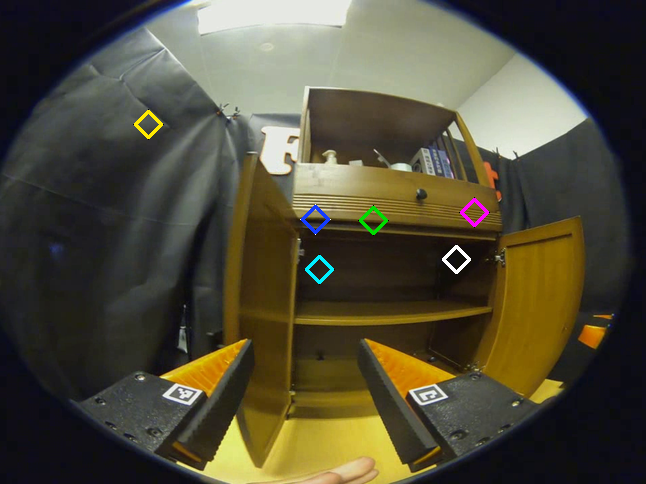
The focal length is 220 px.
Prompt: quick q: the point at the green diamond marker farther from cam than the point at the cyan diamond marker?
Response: no

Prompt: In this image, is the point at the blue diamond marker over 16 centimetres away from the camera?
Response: yes

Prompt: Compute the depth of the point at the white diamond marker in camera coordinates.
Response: 60.0 centimetres

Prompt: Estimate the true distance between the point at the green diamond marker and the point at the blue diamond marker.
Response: 9.5 centimetres

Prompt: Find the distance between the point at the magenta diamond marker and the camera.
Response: 35.5 centimetres

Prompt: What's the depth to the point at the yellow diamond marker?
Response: 37.5 centimetres

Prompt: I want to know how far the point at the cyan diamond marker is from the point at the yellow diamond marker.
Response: 76.4 centimetres

